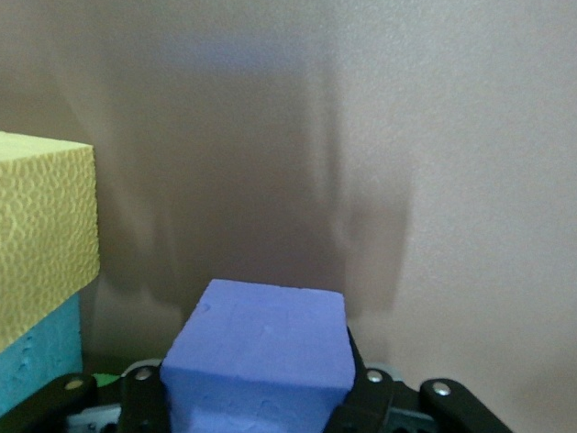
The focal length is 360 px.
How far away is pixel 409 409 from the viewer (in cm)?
10.4

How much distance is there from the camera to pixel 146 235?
15.4 centimetres

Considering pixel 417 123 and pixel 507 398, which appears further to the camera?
pixel 507 398

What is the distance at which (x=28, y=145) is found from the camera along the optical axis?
0.423ft

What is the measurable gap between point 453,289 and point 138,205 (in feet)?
0.456

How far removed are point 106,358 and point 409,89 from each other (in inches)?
7.26

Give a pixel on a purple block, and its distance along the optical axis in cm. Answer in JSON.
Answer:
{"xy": [261, 353], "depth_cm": 11.1}

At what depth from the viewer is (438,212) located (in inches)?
5.56

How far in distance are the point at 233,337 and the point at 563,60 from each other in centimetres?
14.8

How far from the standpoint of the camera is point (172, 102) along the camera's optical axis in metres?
0.137

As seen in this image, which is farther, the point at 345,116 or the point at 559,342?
the point at 559,342

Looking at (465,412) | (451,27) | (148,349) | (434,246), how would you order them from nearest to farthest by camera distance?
1. (465,412)
2. (451,27)
3. (434,246)
4. (148,349)

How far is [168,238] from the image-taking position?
0.154m

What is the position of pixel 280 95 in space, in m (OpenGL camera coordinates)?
(-0.003, 0.045, -0.133)

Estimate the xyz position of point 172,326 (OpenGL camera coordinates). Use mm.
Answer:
(-54, -52, -167)

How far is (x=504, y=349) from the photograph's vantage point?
0.515ft

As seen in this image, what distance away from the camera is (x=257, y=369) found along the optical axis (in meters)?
0.105

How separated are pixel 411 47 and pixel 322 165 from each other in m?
0.052
